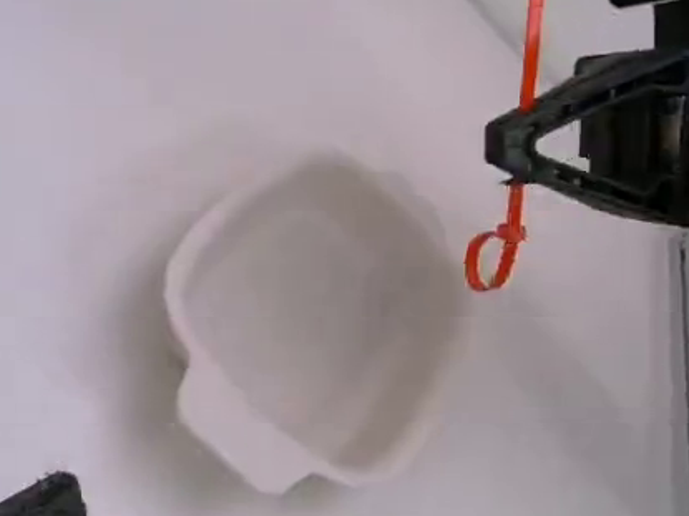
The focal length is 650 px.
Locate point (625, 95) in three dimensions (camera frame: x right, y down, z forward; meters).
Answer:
(0.105, -0.061, 0.234)

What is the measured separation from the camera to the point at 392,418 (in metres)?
0.329

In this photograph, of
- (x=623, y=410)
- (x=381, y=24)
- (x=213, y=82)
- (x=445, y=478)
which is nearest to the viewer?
(x=445, y=478)

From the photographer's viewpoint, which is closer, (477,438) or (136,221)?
(136,221)

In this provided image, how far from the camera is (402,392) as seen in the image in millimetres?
346

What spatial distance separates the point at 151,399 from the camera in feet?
0.931

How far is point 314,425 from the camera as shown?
32.1 cm

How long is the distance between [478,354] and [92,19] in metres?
0.321

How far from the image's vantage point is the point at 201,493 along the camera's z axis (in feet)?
0.896

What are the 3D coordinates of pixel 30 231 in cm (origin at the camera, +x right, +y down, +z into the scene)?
(-13.6, -1.1, 29.4)

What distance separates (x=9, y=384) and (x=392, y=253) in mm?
230

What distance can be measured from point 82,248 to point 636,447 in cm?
43.8

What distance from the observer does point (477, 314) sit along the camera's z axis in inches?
18.45

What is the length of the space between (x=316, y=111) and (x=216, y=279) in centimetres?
19.5

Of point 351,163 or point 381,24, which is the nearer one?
point 351,163

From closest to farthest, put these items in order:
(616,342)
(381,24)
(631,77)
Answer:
(631,77) → (616,342) → (381,24)

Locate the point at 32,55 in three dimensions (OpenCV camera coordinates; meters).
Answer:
(-0.161, -0.105, 0.350)

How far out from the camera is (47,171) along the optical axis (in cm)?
31.6

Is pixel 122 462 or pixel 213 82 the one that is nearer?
pixel 122 462

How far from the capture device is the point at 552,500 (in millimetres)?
404

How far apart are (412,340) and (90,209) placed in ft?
0.618

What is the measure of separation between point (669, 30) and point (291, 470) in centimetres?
24.1

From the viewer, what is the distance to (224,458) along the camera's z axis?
242mm
